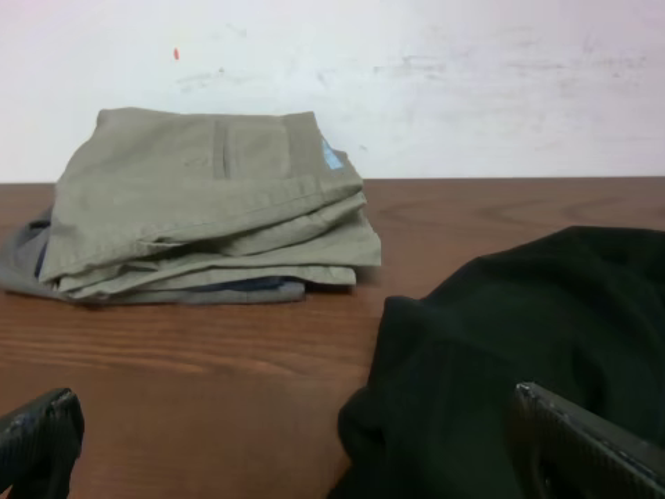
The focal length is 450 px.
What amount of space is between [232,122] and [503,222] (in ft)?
1.066

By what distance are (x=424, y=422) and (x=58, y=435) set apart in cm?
17.8

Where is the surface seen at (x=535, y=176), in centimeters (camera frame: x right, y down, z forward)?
(26.8, -9.7, 62.1)

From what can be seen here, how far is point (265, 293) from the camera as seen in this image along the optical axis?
0.381 m

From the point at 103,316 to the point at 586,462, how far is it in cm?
38.5

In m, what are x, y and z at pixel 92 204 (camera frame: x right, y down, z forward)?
(-0.198, -0.037, 0.354)

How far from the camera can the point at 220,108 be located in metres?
0.569

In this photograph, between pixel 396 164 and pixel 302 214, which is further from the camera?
pixel 396 164

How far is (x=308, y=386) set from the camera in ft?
1.034

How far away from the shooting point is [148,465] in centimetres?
26.0

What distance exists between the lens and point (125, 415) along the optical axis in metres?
0.289

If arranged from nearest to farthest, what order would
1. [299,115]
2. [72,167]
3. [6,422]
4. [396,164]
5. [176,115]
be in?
[6,422] < [72,167] < [176,115] < [299,115] < [396,164]

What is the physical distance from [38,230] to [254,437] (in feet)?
1.068

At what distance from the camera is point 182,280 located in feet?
1.212

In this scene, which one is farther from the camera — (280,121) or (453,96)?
(453,96)

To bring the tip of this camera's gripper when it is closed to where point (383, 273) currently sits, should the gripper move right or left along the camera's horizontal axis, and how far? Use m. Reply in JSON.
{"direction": "right", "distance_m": 0.056}

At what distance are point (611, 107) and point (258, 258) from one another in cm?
48.8

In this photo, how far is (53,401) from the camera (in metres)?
0.080

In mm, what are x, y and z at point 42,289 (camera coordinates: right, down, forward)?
(-259, 35, 378)

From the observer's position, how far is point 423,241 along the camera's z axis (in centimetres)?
48.2

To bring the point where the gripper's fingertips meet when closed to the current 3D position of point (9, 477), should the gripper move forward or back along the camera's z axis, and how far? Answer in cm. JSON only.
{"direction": "back", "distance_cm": 2.8}

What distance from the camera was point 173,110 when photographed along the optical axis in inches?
22.37

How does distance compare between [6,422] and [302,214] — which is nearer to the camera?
[6,422]

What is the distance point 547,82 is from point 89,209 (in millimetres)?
531

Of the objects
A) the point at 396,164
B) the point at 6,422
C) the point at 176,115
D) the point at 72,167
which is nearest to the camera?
the point at 6,422

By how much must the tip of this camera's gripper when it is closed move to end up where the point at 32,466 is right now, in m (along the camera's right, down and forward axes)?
(-0.044, 0.004, -0.021)

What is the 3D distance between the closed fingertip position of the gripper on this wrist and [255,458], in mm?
199
